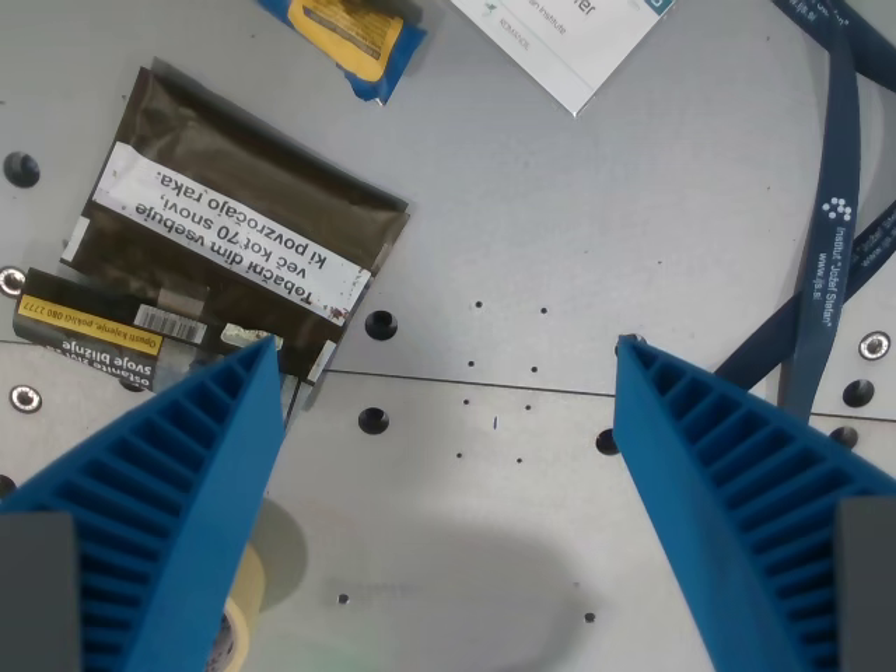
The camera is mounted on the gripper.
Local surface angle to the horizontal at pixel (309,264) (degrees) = 1
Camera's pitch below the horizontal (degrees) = 66
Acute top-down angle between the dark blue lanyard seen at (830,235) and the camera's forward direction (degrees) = 2
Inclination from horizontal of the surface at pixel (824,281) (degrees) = 19
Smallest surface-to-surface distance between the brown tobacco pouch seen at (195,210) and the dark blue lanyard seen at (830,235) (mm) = 206
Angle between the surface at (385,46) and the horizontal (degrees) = 32
